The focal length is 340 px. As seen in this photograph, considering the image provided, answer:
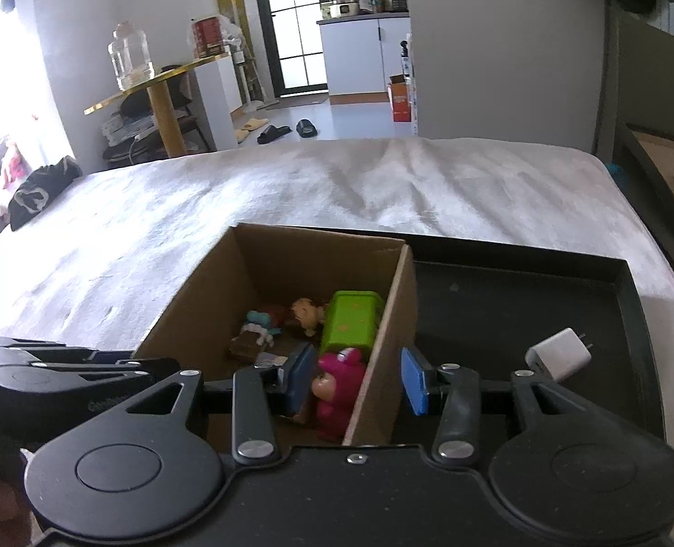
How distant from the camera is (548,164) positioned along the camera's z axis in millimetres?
498

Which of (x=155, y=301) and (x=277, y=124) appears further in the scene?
(x=277, y=124)

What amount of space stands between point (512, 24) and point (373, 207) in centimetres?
129.8

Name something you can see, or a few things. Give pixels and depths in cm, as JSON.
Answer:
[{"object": "black tray", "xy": [530, 297], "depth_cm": 29.6}, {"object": "pink figurine", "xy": [339, 379], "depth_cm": 21.1}]

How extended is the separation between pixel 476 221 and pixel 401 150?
0.890 feet

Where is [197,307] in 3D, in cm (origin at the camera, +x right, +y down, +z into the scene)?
(-11.0, 2.7, 25.3)

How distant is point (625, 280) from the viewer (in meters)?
0.255

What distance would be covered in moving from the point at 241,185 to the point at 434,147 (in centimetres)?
37.0

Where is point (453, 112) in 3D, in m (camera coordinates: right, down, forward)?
(0.535, -0.755, 1.395)

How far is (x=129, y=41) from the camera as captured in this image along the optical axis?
683 millimetres

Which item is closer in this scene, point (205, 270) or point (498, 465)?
point (498, 465)

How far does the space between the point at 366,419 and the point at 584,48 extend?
1.718m

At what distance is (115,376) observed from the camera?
0.126m

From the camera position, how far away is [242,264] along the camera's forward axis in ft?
0.989

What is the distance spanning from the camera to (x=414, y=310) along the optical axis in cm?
25.0

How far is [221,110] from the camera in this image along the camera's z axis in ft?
5.850

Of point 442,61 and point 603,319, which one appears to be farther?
point 442,61

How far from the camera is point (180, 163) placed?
2.590 feet
